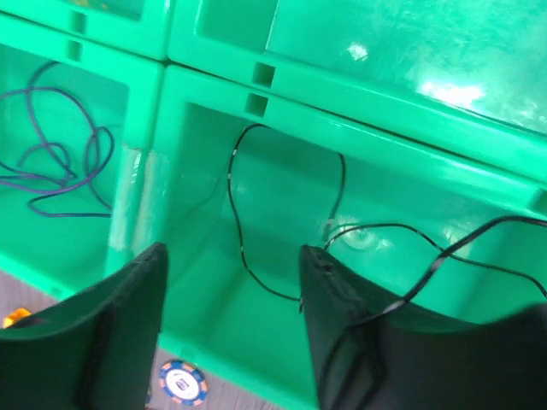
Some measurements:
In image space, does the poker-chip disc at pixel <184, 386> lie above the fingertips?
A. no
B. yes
A
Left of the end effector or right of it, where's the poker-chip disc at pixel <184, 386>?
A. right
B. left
B
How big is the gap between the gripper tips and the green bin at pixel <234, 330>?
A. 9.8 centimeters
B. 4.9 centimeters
B
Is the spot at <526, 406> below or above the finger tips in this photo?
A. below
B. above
A
